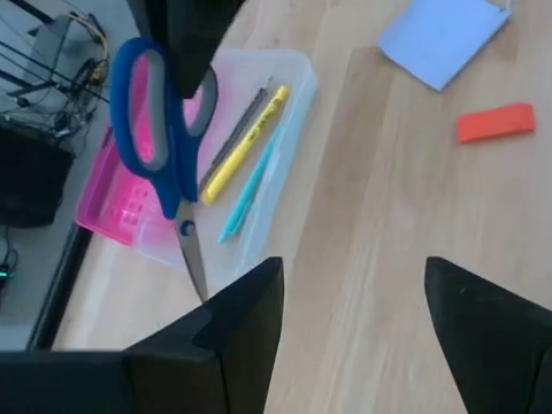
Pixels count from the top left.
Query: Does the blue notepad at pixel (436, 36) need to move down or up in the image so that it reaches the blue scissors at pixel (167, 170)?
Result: down
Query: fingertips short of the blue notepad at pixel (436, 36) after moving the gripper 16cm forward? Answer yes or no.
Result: yes
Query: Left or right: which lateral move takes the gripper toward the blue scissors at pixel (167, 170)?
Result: left
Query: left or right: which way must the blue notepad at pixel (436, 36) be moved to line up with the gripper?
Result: left
